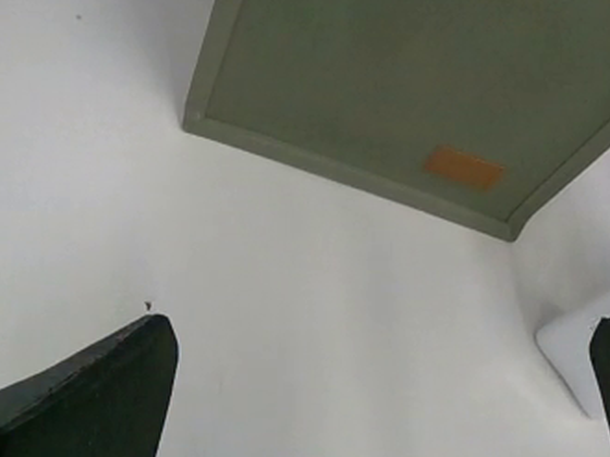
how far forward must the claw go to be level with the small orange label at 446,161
26.5 centimetres

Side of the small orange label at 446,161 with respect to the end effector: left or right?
Right

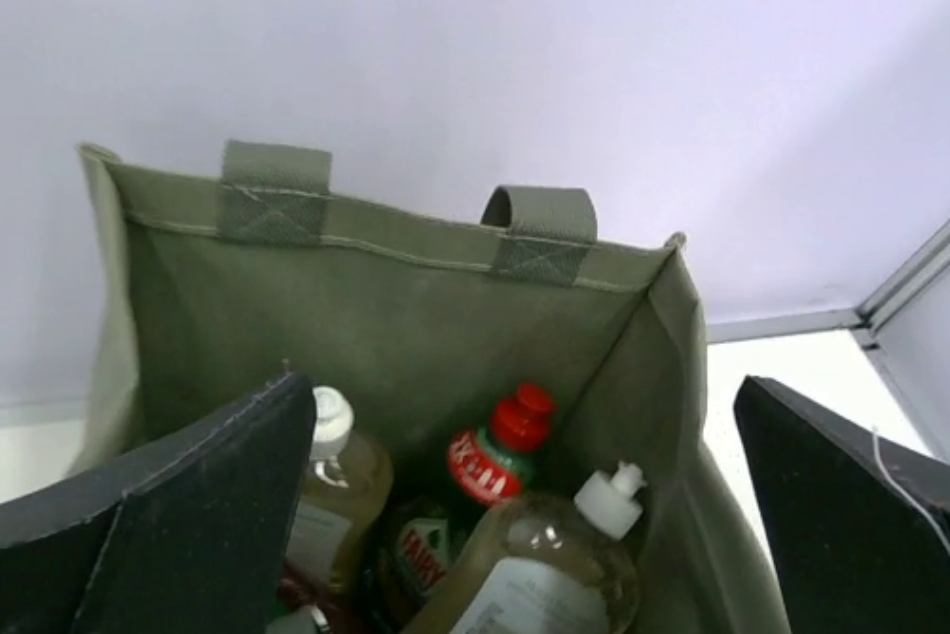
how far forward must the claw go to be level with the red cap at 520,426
11.9 centimetres

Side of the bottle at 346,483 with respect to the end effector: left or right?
Left

